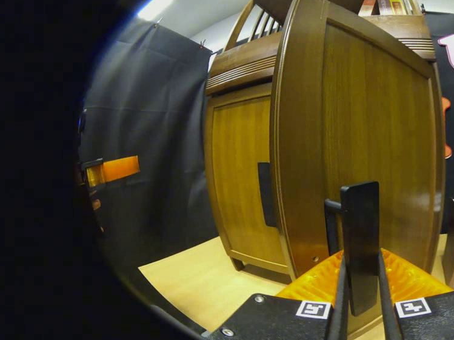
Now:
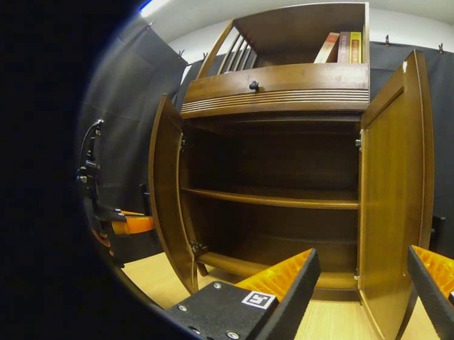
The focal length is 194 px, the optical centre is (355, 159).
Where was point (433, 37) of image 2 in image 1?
out of view
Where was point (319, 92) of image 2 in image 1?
hidden
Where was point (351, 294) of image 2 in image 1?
hidden
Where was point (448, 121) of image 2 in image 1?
out of view
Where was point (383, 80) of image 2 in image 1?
hidden
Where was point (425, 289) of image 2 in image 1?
on the gripper
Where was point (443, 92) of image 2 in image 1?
out of view
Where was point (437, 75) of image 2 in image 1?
out of view
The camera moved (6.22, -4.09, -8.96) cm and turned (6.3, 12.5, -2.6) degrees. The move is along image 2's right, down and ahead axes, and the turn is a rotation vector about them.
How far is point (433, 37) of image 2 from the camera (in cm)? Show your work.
In image 1: out of view, so can't triangulate
Depth by eye ≈ 171.5 cm
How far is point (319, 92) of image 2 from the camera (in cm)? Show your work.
In image 1: hidden, so can't triangulate
Depth by eye ≈ 44.3 cm
